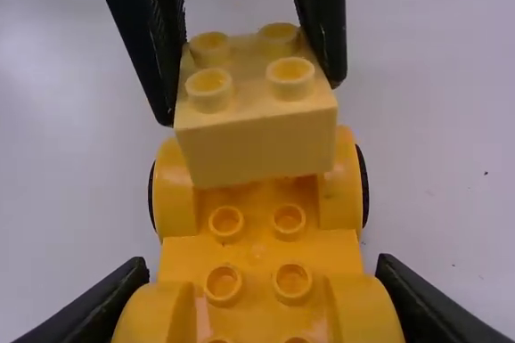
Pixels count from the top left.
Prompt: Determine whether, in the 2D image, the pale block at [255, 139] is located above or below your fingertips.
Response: Above

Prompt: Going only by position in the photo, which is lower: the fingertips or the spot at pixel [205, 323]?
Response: The spot at pixel [205, 323]

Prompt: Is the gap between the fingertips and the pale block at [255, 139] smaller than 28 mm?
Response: No

